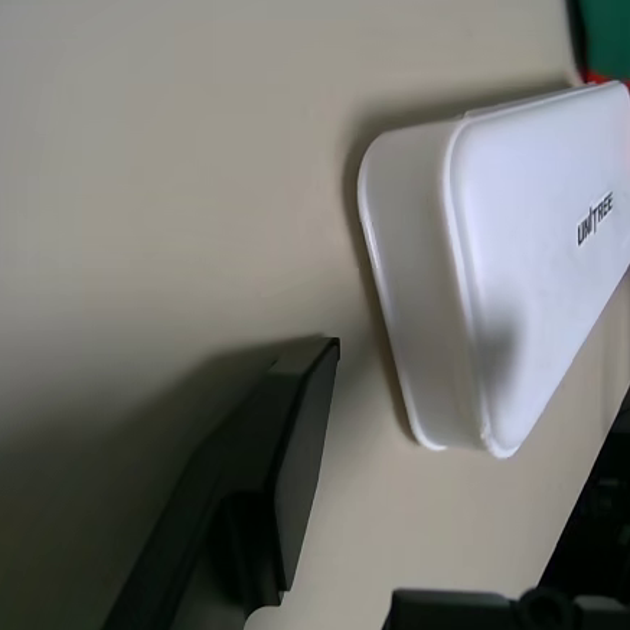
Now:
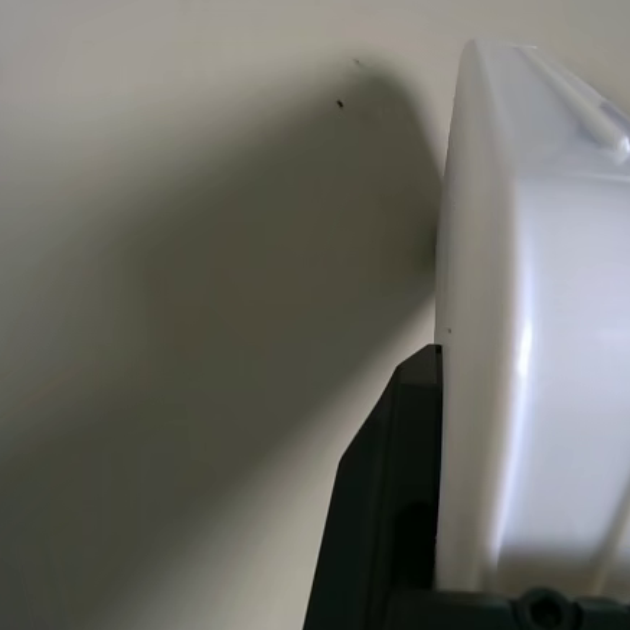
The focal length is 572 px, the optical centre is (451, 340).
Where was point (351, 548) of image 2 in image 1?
on the gripper
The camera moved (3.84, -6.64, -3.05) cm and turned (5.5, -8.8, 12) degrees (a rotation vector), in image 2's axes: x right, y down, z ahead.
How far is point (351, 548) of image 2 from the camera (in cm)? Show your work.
In image 1: it moves with the camera, so can't triangulate
Depth ~ 7.7 cm
